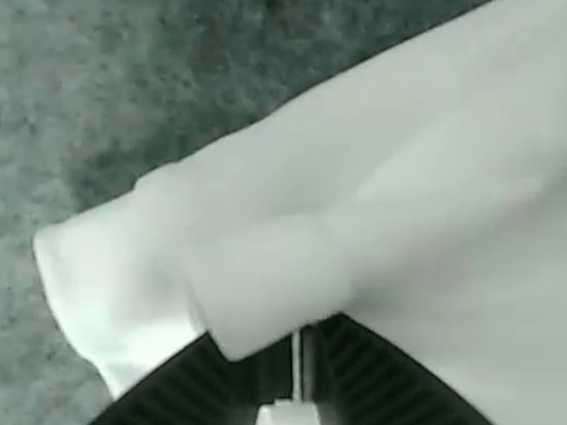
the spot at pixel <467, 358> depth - 12 centimeters.
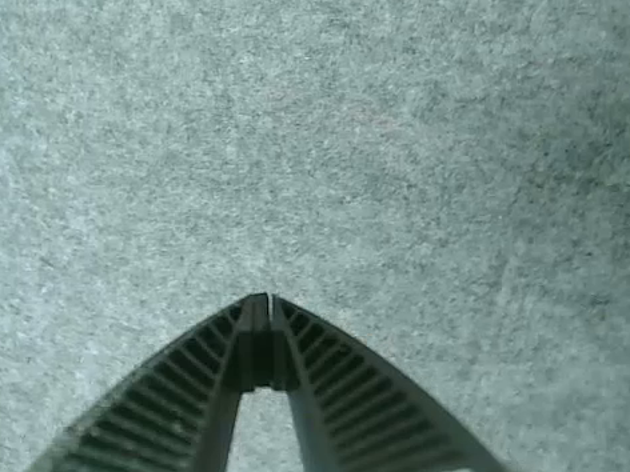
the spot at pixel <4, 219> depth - 32 centimeters.
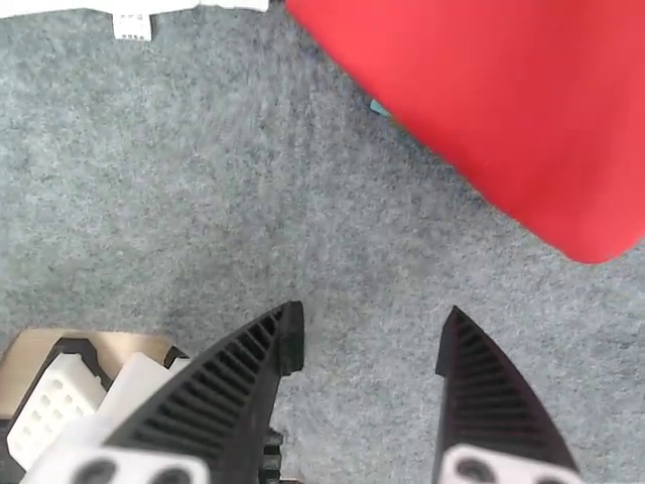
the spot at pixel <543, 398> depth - 26 centimeters.
